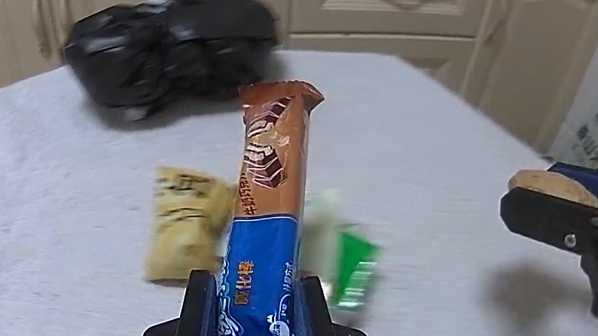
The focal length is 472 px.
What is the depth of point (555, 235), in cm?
15.0
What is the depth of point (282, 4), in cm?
78.6
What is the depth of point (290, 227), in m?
0.132
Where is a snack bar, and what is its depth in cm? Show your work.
Position in the image: (266, 224)
Edges: (230, 225), (300, 231)
Span in pixels = sqrt((300 - 230)^2 + (231 - 225)^2) = 70 px
Physical span: about 2.0 cm
Depth = focal length * physical span / span in pixels = 472 * 2.0 / 70 = 13.5 cm
